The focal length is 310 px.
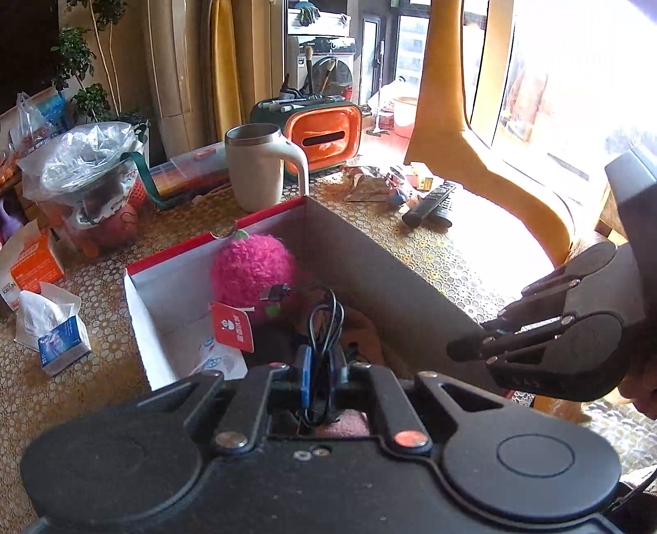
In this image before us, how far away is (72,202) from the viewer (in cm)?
32.6

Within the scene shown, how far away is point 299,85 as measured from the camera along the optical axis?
5.064ft

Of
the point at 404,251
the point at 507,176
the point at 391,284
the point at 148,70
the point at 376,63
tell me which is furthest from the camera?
the point at 376,63

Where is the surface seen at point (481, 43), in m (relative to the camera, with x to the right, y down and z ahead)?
(0.559, -0.829, 0.720)

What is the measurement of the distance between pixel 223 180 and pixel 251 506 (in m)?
0.58

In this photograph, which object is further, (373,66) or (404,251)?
(373,66)

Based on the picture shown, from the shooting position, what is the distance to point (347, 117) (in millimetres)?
539

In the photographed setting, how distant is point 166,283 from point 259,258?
99 millimetres

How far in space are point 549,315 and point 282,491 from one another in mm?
200

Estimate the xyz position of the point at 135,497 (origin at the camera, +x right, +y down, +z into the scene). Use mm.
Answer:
(-34, 39, 37)

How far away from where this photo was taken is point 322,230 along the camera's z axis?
1.050ft

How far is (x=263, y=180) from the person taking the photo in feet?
1.47

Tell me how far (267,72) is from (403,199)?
1.39m

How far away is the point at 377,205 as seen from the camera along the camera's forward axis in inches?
20.22

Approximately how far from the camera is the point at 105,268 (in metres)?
0.39

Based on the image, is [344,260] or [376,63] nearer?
[344,260]

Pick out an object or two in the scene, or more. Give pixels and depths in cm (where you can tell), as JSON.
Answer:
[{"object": "tissue pack", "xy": [62, 341]}, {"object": "cream mug", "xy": [255, 169], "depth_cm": 42.9}, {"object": "orange organizer", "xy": [329, 132], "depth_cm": 53.5}, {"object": "bagged fruit basket", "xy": [90, 185], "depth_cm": 33.1}, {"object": "coiled black cable", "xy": [325, 321]}, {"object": "fuzzy pink plush", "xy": [253, 271], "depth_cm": 26.3}]

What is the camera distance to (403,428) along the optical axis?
0.06 meters
